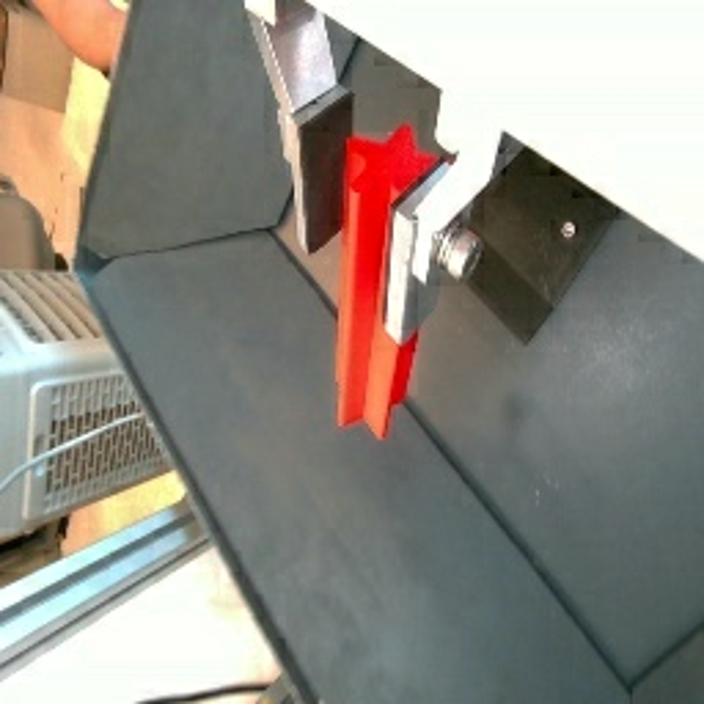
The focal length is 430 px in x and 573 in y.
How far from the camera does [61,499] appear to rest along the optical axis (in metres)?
1.019

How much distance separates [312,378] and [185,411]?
0.136 metres

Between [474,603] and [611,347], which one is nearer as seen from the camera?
[611,347]

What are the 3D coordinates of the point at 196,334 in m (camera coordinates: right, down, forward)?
(-0.168, -0.015, 0.488)

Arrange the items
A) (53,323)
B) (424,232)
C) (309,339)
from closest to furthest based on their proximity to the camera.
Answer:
(424,232) → (309,339) → (53,323)

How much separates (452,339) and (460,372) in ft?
0.085

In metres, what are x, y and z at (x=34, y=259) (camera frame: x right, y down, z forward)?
(-1.205, -0.269, 1.654)

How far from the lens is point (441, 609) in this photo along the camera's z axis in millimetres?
381

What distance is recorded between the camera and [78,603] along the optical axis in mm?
364

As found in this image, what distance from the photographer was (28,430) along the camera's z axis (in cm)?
91.2

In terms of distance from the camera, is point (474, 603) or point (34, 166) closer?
point (474, 603)

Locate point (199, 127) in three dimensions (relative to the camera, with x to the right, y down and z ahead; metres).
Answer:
(-0.163, -0.189, 0.480)

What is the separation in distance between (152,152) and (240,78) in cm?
12.1

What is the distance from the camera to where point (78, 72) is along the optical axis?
206.1 centimetres

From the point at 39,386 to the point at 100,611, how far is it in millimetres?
669

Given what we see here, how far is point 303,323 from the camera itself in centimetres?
49.0

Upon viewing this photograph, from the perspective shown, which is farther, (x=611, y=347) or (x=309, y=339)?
(x=309, y=339)

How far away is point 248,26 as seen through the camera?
0.443m

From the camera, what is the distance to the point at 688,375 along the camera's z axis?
0.330 meters

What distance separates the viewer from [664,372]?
1.108 ft

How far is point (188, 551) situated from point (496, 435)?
332 mm

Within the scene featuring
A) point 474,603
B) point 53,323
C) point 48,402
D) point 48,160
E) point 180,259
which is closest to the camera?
point 474,603

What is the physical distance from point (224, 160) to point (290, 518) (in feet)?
1.019
